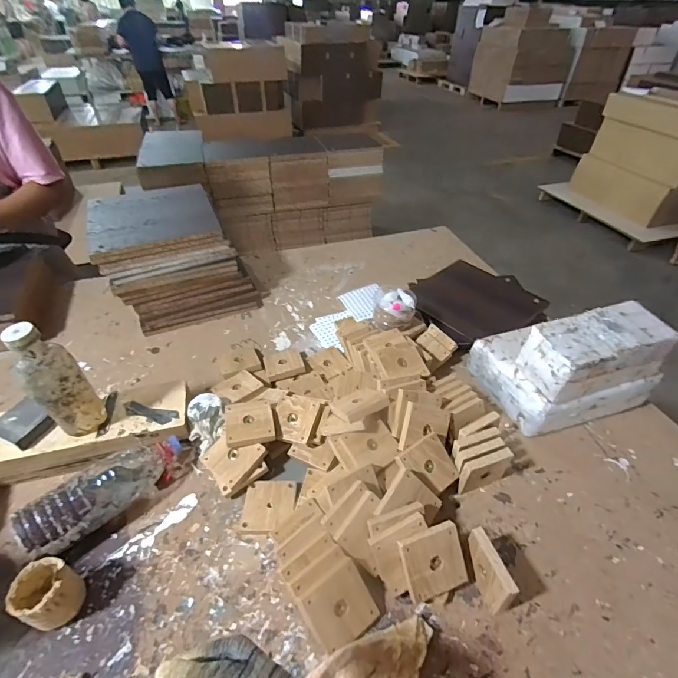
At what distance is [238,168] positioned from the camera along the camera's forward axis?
1.75 metres

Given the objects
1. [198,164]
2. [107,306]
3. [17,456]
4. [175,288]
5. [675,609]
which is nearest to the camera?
[675,609]

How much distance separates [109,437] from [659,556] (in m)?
0.90

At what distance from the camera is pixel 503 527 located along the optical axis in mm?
614

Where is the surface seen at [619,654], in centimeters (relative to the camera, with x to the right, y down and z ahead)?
(36.1, 40.5, 49.4)

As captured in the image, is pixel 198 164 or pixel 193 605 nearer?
pixel 193 605

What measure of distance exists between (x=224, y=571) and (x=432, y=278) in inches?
32.89

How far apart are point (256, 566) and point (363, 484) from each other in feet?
0.66

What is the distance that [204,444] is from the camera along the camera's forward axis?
2.286 feet

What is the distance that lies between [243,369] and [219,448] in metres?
0.20

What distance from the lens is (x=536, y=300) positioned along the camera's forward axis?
993mm

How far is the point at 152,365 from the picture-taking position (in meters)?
0.87

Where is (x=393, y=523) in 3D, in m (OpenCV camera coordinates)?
(0.075, 0.255, 0.529)

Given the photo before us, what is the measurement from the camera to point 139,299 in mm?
894

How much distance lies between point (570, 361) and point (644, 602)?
0.35 m

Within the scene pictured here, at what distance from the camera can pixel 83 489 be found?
561 millimetres

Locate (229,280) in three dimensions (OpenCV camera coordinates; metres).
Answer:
(-0.276, -0.147, 0.969)

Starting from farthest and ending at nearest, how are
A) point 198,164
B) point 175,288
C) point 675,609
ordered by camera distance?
point 198,164 → point 175,288 → point 675,609

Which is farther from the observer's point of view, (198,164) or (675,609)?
(198,164)

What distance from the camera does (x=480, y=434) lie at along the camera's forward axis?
648mm

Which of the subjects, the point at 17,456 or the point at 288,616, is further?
the point at 17,456

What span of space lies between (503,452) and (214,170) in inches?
66.95

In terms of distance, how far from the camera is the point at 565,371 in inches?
24.58
